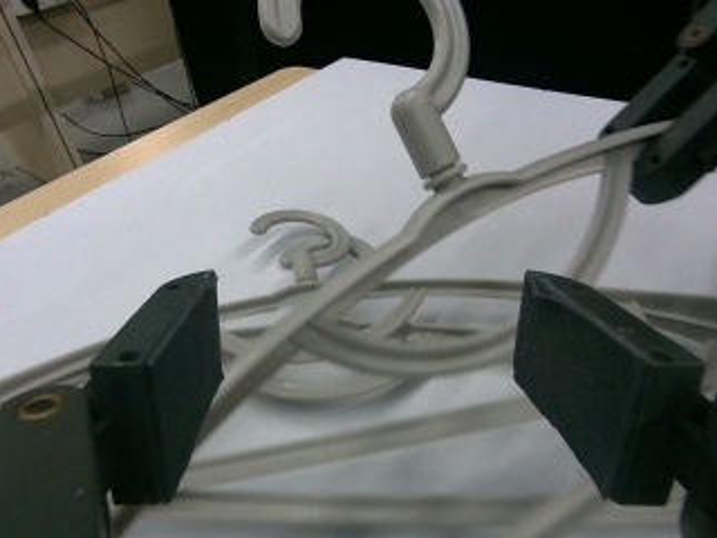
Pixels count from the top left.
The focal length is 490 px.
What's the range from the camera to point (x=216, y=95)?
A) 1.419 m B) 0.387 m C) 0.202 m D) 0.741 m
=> A
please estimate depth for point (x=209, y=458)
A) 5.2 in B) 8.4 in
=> B
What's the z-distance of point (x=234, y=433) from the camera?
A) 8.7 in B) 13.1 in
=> A
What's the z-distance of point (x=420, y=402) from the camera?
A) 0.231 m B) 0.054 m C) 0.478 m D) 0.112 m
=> A
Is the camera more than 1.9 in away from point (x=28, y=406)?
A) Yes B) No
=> A
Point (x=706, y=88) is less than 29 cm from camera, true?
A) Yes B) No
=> A
